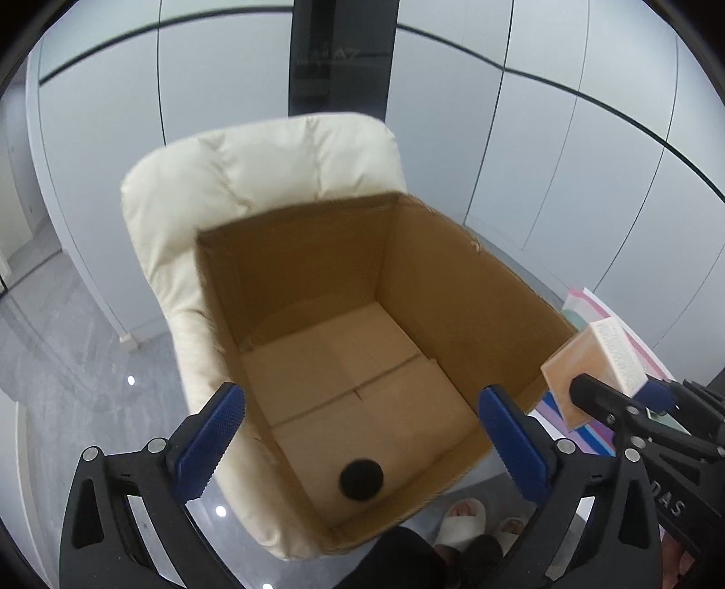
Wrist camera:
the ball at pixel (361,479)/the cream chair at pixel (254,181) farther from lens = cream chair
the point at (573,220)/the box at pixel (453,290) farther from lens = point at (573,220)
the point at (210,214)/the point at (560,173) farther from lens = point at (560,173)
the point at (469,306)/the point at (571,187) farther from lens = point at (571,187)
